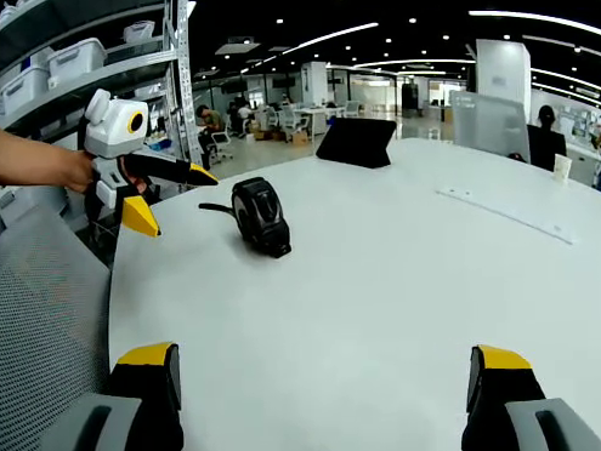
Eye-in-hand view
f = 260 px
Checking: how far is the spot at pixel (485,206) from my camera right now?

about 0.358 m

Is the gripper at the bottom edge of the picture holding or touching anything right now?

No, nothing between its jaws

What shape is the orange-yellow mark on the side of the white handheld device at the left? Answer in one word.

Round

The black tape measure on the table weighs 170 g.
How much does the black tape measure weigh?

170 g

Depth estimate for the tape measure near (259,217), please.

about 0.305 m

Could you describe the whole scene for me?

A large white table fills most of the view, with a black tape measure, a dark tablet-like object and a long straight strip on it. At the left, someone's hand holds a white gripper-like device with black and yellow fingers, near metal shelves holding pale bins. Behind the table is a bright open-plan office with desks, chairs and a few people.

